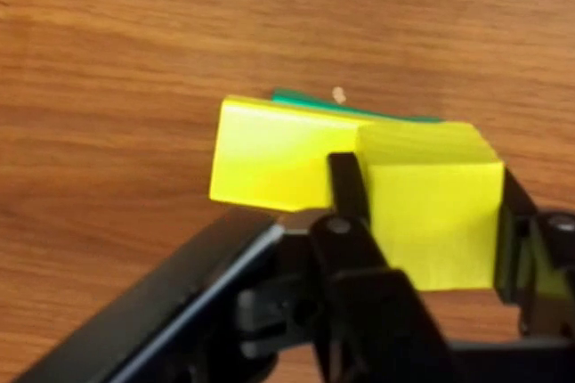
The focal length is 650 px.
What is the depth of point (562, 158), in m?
0.233
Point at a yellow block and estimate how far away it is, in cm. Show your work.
Location: (431, 164)
Edges: (370, 206), (498, 206)
Size in the image = 498 − 370 = 128 px
True size ≈ 2.9 cm
Distance = focal length × true size ÷ size in the image = 650 × 2.9 ÷ 128 = 14.7 cm
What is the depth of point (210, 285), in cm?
10.6
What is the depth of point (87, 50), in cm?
22.9
